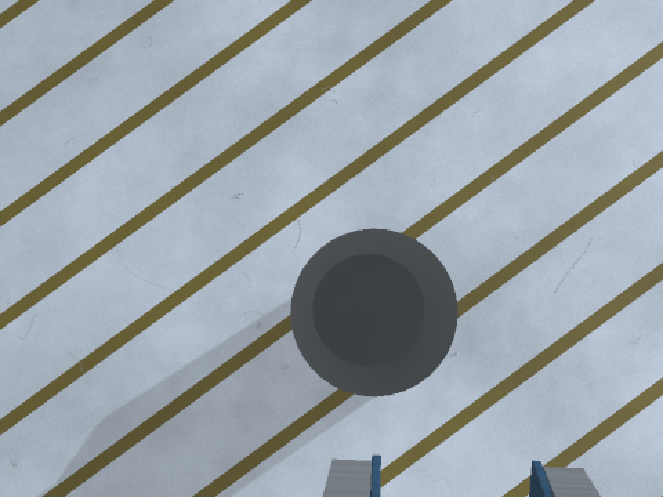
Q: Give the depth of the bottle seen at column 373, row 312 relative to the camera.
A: It's about 213 millimetres away.
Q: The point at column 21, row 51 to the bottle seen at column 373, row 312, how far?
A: About 234 millimetres apart.
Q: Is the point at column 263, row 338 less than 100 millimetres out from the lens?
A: No
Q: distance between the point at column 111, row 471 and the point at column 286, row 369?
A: They're about 85 millimetres apart.
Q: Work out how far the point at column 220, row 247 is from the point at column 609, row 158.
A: 170 millimetres
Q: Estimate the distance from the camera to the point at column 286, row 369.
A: Roughly 337 millimetres from the viewpoint.
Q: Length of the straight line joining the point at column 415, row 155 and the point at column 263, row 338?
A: Approximately 101 millimetres.
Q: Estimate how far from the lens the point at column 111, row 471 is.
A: About 339 millimetres from the camera.
